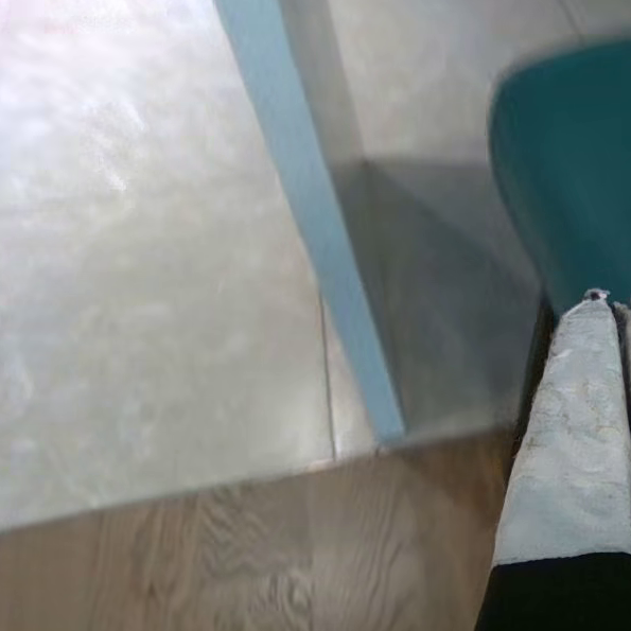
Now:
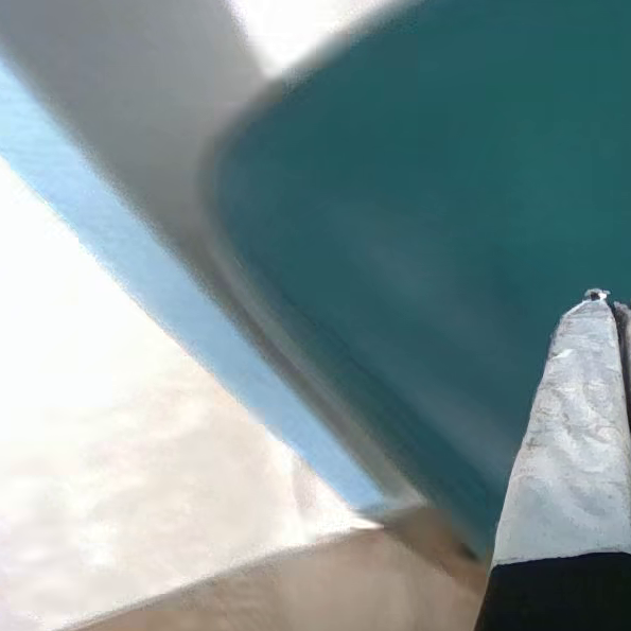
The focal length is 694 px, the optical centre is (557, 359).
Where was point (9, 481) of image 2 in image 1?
[69, 381]
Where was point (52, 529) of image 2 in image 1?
[105, 424]
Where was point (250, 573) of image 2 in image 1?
[279, 478]
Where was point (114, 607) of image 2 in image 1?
[155, 493]
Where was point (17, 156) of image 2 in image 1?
[260, 61]
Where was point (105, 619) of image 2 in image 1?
[146, 502]
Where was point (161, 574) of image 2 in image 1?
[200, 471]
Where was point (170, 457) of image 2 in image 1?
[216, 378]
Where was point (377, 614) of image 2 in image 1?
[387, 523]
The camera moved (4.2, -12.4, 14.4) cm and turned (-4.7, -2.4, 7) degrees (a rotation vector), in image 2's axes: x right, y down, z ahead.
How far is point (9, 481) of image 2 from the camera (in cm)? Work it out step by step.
Same point in image 1: (69, 381)
Lens distortion: too large to triangulate
Depth ≈ 87.0 cm
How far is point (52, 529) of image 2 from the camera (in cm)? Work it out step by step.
Same point in image 1: (105, 424)
Lens distortion: too large to triangulate
Depth ≈ 83.4 cm
